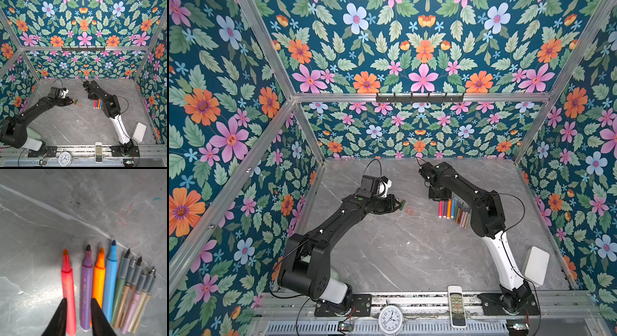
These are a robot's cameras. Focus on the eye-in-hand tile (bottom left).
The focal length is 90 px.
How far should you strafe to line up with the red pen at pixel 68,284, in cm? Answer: 1.1 centimeters to the left
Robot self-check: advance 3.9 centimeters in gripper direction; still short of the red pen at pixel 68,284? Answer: no
